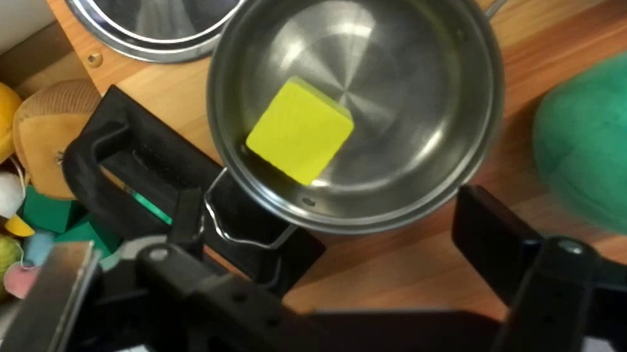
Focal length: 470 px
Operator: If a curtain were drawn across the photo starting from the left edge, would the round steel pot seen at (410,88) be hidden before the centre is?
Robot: No
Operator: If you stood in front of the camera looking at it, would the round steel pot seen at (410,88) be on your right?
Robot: No
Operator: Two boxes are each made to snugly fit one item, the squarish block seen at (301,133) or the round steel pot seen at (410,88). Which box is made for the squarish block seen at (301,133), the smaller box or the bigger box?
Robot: The smaller box
